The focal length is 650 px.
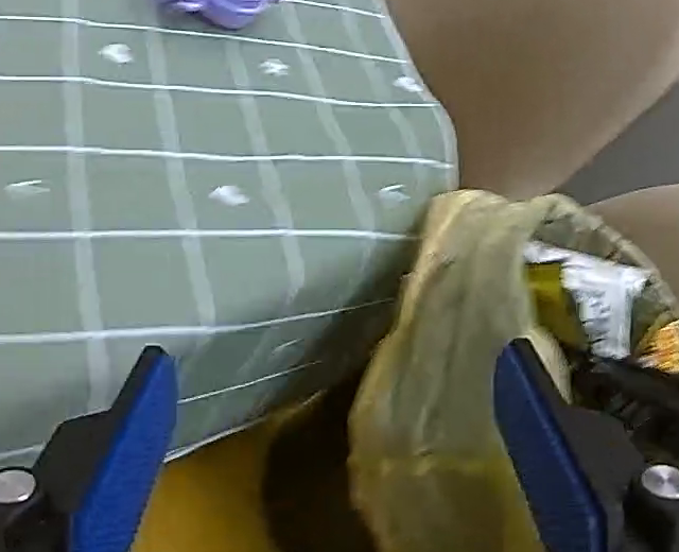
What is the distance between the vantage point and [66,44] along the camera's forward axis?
0.317m

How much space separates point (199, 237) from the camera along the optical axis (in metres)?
0.296

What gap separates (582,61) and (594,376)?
1.981 feet

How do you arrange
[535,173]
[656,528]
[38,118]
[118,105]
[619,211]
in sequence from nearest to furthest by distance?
[656,528]
[38,118]
[118,105]
[619,211]
[535,173]

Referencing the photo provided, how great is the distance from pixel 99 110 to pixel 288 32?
0.504 feet

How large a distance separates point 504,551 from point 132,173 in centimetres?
26.1

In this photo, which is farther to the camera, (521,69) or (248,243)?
(521,69)

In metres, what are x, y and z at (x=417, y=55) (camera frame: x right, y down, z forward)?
(0.118, -0.328, 0.931)

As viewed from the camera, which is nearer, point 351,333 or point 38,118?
point 38,118

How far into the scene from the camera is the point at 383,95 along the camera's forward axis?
415 mm

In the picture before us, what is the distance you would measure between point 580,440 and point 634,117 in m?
0.673

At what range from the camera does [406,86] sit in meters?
0.432

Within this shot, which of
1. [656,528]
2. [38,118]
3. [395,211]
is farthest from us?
[395,211]

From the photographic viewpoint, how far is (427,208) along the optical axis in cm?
37.9

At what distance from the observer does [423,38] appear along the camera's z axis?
3.008ft

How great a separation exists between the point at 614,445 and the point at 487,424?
0.188 m

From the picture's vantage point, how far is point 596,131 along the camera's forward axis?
0.699 meters

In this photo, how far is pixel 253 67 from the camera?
1.223ft

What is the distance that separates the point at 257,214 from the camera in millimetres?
318

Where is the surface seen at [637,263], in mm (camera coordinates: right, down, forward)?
(208, -4, 422)

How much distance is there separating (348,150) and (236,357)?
0.138 m

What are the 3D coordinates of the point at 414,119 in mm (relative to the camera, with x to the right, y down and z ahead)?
(49, -101, 411)
